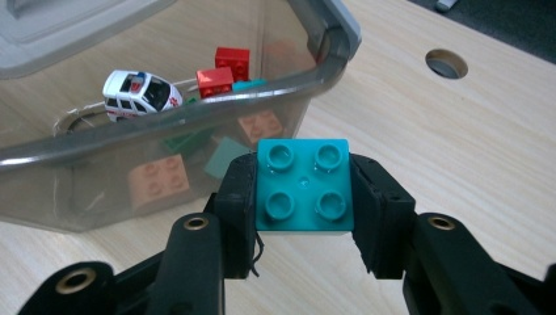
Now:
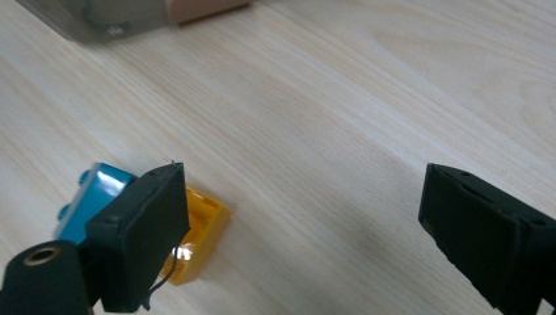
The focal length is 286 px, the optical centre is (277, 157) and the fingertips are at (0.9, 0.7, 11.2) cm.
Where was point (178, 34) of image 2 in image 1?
[139, 221]
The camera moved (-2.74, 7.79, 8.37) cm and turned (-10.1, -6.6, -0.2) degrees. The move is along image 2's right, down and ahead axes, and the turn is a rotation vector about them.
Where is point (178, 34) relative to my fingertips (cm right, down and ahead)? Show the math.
Same point in image 1: (139, 221)
Lens distortion: small
With the camera's turn undone = (139, 221) rotated by (10.1, 6.6, 0.2) degrees = (180, 167)
Parallax in y = 167 - 34 = 133 px
Pixels from centre = 167 - 157 = 10 px
Depth = (focal length × move down - pixels from centre × move ahead) / parallax = (286 × 7.79 - 10 × 8.37) / 133 = (2227.94 - 83.7) / 133 = 2144.24 / 133 = 16.1 cm
Right of the camera = (x - centre x) × depth / focal length = (178 - 277) × 16.1 / 286 = -5.6 cm
Down from the camera = (y - centre y) × depth / focal length = (34 - 157) × 16.1 / 286 = -6.9 cm
Offset = (right, down, depth) - fingertips = (-5.6, -6.9, 16.1) - (0.9, 0.7, 11.2) = (-6.5, -7.6, 4.9) cm
Between the fingers? no
